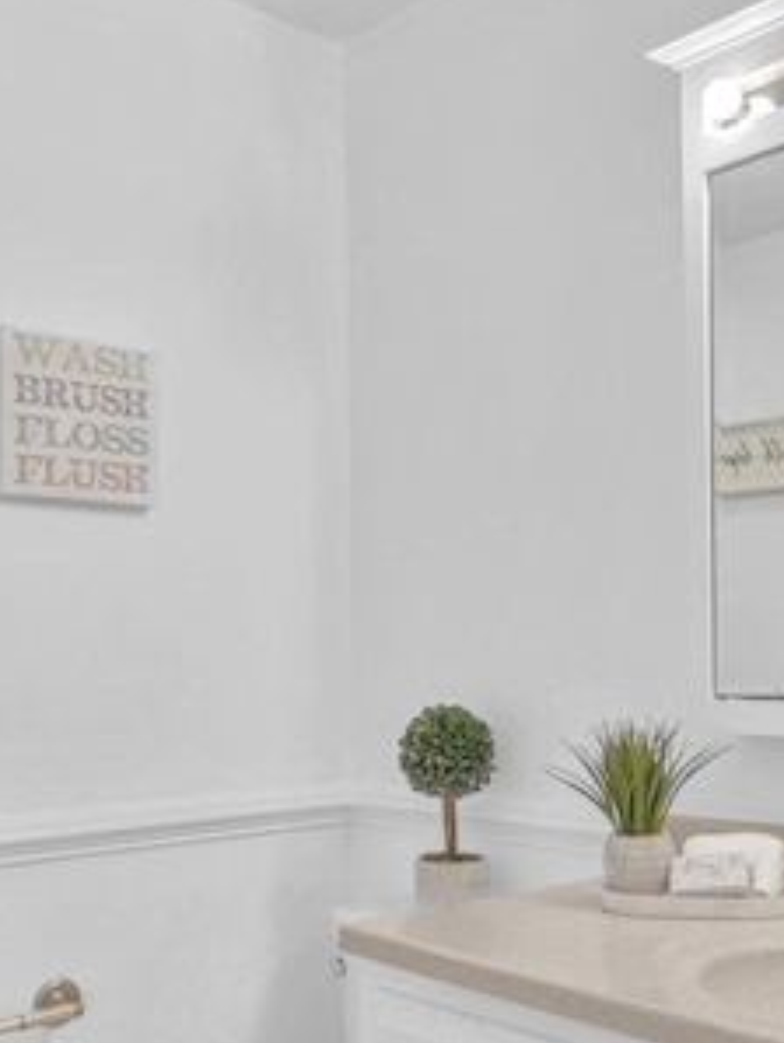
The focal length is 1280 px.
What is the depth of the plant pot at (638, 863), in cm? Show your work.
Edges: (602, 863), (673, 863)
Physical size: about 9.4 cm
Apparent size = 673 - 602 = 71 px
Distance from the camera = focal length * physical size / apparent size = 1280 * 9.4 / 71 = 169.5 cm
